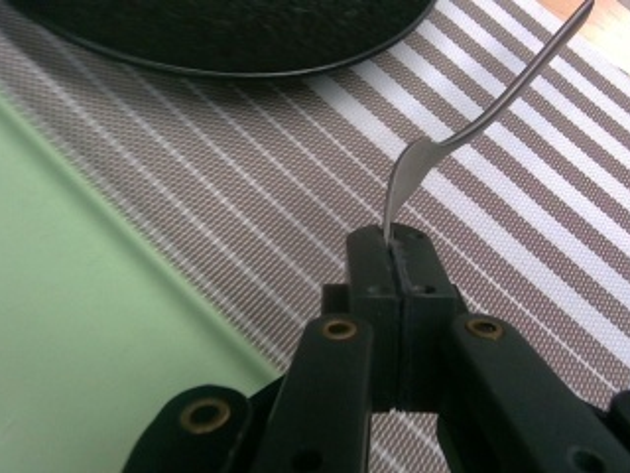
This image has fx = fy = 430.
- From this vantage point, how far off is the thin silver metal utensil seen at x=481, y=119? (Unit: millimetres)
If something is missing from the image, reply "None".
- 186 mm
- Length of the straight line joining point x=63, y=306 and point x=579, y=353? (Unit: millimetres)
- 181 mm
